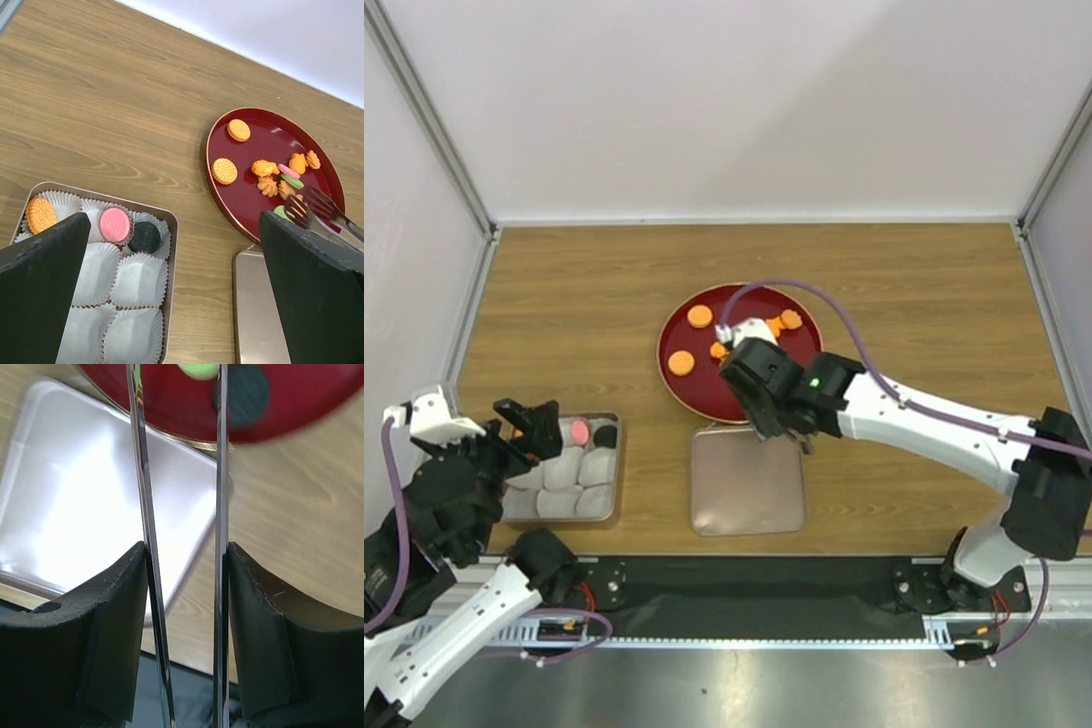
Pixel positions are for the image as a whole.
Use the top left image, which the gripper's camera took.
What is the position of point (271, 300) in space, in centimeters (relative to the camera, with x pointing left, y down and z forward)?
(-13.1, 17.3, 43.1)

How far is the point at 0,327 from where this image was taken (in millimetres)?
75

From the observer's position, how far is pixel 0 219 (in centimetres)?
34.0

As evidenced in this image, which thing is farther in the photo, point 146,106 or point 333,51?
point 333,51

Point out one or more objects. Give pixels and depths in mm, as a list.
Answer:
- dark cookie (145, 237): 377 mm

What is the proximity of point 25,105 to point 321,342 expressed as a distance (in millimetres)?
459

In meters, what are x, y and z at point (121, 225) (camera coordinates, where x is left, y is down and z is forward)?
(0.074, 0.052, 0.362)

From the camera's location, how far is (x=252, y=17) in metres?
0.653

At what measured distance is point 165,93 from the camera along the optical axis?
0.548m

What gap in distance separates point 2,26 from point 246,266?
1.824 ft

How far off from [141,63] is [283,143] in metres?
0.325

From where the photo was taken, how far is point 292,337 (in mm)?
109

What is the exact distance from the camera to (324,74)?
0.757 metres

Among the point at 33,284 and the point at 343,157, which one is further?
the point at 343,157

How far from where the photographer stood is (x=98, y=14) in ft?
1.901

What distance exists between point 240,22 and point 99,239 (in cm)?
57.3

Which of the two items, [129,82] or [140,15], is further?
[140,15]

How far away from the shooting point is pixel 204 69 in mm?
629
